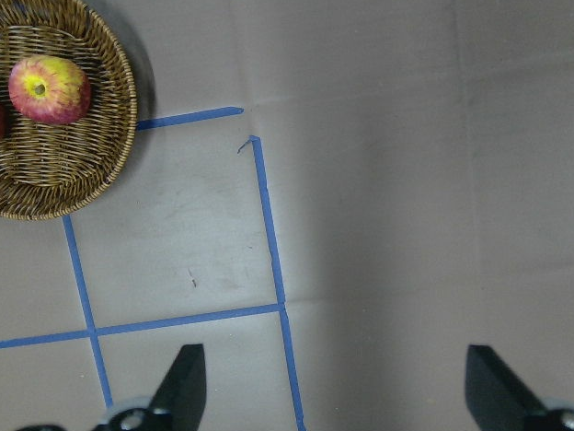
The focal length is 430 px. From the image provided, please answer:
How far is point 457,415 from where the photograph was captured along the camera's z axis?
20.91 inches

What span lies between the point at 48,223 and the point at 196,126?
211 mm

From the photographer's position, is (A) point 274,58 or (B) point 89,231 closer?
(A) point 274,58

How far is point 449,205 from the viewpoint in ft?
1.597

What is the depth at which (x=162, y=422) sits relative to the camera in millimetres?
104

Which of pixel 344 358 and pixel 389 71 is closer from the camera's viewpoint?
pixel 389 71

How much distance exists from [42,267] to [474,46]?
55.4 cm

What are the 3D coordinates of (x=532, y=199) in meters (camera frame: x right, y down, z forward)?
(0.279, -0.018, 0.482)

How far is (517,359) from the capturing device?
51.5cm

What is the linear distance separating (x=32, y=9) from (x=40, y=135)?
13.2 cm

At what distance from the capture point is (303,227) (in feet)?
1.637

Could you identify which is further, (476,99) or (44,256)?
(44,256)

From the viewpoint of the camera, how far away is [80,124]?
0.486 m

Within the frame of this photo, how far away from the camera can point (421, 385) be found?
1.725ft

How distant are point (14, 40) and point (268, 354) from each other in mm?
457

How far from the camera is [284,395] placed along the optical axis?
0.536 metres

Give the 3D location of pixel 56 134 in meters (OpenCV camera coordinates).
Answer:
(-0.259, -0.090, 0.488)

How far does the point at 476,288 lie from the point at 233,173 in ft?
1.032

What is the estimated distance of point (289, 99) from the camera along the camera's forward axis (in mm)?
475

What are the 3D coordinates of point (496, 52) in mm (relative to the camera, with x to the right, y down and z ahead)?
(225, -176, 456)

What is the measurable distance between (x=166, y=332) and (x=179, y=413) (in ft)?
1.453
